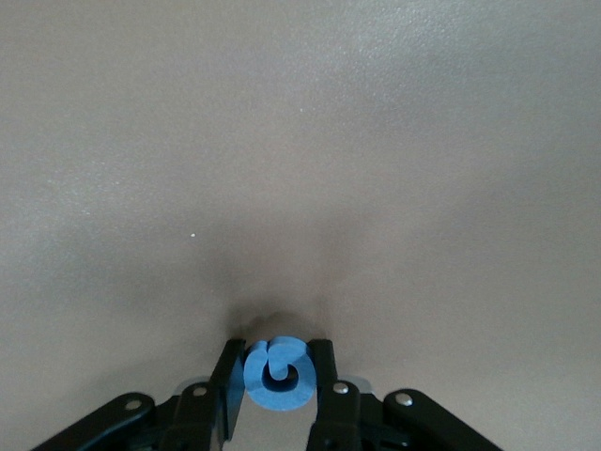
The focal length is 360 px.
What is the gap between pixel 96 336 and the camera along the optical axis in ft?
0.502

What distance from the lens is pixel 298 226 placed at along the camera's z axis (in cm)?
14.6

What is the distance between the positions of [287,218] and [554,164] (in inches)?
4.31

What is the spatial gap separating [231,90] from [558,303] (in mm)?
163

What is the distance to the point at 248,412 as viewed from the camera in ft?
0.532

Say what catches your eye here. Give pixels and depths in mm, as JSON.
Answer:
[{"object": "blue letter", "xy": [277, 375], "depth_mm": 148}]

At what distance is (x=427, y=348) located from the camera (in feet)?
0.522

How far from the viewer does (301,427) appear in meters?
0.165

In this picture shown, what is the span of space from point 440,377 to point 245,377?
8.7 cm

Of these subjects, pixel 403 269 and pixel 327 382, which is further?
pixel 403 269

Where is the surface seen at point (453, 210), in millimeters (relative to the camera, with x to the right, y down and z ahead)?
(61, -7, 147)

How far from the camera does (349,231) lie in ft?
0.483

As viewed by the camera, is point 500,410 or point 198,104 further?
point 500,410

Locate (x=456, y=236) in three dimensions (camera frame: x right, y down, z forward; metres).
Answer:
(0.063, 0.004, 0.149)

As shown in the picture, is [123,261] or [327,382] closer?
[327,382]

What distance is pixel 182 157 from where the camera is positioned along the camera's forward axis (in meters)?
0.139

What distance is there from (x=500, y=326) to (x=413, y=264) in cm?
5.0

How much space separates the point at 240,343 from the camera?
15.3 cm
